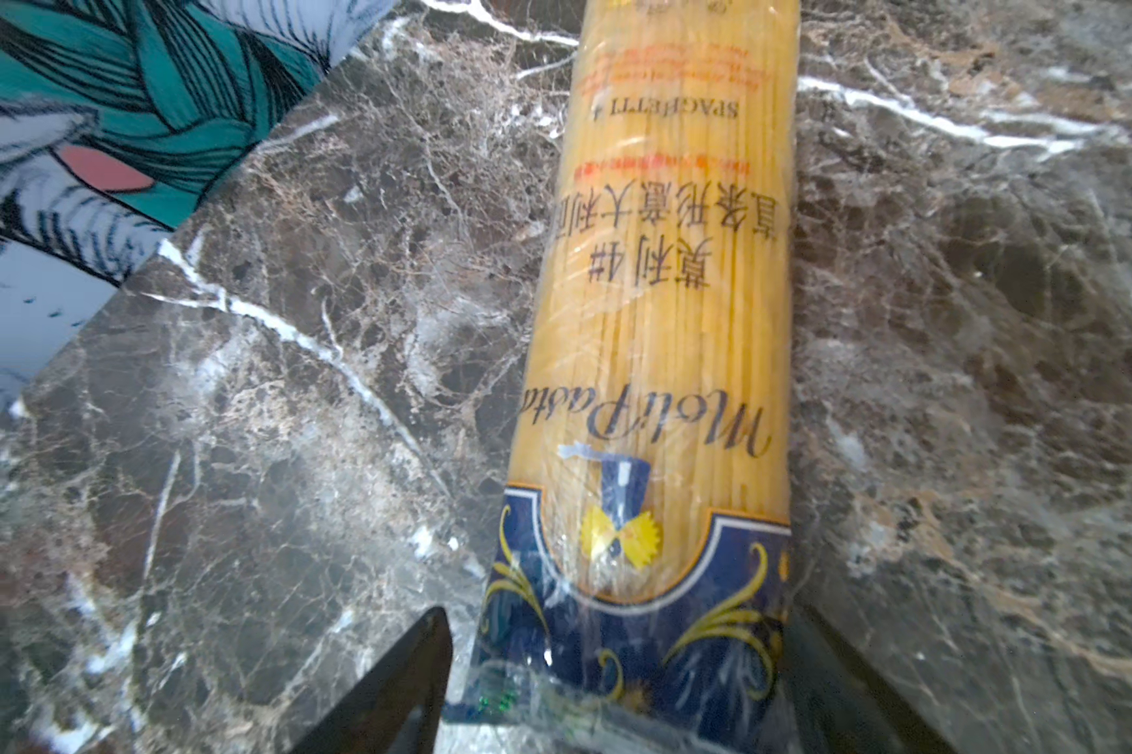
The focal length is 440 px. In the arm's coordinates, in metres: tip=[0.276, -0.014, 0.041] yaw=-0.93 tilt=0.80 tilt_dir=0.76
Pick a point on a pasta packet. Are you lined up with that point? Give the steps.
Pasta packet: at (628, 645)
Going straight down, the gripper lands at: (615, 627)
Gap right in the image ≈ 0.003 m
Gap up in the image ≈ -0.001 m
Image right, in the arm's axes = (cos(yaw), sin(yaw)) = (cos(-0.93), sin(-0.93)) = (0.598, -0.802)
Image up, in the arm's axes = (-sin(yaw), cos(yaw)) = (0.802, 0.598)
Move = gap right × image right + gap up × image up = 0.003 × (0.598, -0.802) + (-0.001) × (0.802, 0.598) = (0.001, -0.003) m
Goal = tip + move = (0.276, -0.014) + (0.001, -0.003) = (0.277, -0.017) m
Length of the move = √(0.001² + (-0.003)²) = 0.003 m
Lined up (within 0.02 m)? 0.003 < 0.02, so yes
